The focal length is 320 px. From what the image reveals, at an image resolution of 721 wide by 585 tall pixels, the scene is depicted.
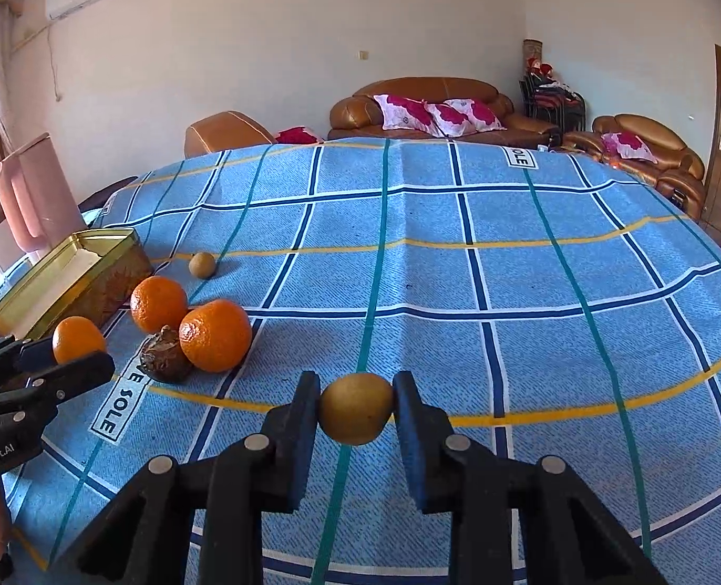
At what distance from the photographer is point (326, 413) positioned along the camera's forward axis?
0.339ft

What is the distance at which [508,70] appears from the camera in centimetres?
295.1

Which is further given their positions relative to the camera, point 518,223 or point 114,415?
point 518,223

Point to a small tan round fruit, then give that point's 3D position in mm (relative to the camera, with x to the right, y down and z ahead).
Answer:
[356,409], at (-1, 38, 101)

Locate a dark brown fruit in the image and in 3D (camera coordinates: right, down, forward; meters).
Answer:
(166,355), at (-0.121, 0.039, 0.173)

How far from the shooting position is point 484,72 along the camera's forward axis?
2.841 meters

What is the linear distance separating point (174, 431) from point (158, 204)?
1.143 feet

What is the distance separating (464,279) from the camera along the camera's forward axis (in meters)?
0.231

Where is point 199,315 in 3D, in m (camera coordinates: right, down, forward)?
(-0.094, 0.013, 0.171)

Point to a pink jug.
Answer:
[37, 194]

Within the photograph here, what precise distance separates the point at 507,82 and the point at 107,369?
4369 millimetres

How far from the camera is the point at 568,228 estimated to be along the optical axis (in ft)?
0.815

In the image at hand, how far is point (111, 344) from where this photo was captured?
0.694 ft

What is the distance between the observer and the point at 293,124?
2367 millimetres

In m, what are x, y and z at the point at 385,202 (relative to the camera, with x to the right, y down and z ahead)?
(0.025, -0.089, 0.311)

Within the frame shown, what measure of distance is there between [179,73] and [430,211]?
2506 millimetres

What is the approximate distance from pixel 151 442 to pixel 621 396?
0.276 meters

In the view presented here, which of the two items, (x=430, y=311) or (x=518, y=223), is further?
(x=518, y=223)

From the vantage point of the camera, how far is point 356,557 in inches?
3.87

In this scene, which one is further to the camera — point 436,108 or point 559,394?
point 436,108
